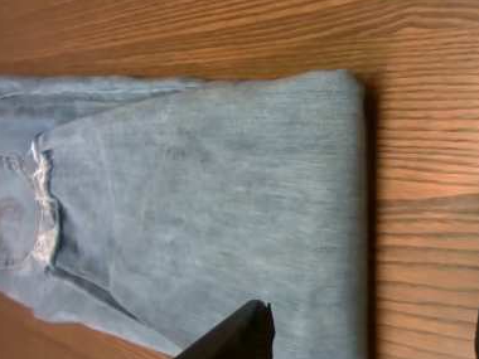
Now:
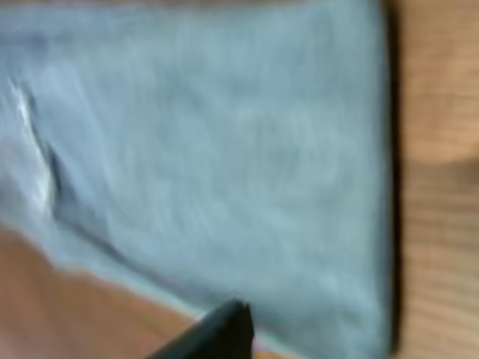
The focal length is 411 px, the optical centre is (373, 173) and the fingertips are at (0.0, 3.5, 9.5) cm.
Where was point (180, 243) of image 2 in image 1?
[174, 287]
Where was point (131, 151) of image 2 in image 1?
[143, 204]
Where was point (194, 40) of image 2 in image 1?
[201, 109]
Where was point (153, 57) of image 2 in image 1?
[165, 122]
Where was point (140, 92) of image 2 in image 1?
[152, 152]
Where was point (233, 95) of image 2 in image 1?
[230, 151]
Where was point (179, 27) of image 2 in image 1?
[189, 98]
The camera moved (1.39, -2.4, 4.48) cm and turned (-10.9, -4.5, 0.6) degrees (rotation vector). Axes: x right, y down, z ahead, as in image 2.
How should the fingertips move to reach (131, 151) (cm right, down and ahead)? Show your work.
Match in image 1: (143, 204)
Lens distortion: small
Corrected for the turn = (143, 204) rotated by (10.9, 4.5, -0.6) degrees = (183, 128)
Disparity in x = 183 - 131 = 52 px
Pixels from centre = 183 - 373 = -190 px
Depth = (focal length * move right - pixels from centre * move ahead) / disparity = (411 * 1.39 - (-190) * 4.48) / 52 = (571.29 - (-851.2)) / 52 = 1422.49 / 52 = 27.4 cm
Right of the camera = (x - centre x) * depth / focal length = (131 - 373) * 27.4 / 411 = -16.1 cm
Down from the camera = (y - centre y) * depth / focal length = (151 - 173) * 27.4 / 411 = -1.5 cm
Offset = (right, down, depth) - fingertips = (-16.1, -1.5, 27.4) - (0.0, 3.5, 9.5) = (-16.1, -5.0, 17.9) cm
Between the fingers? no
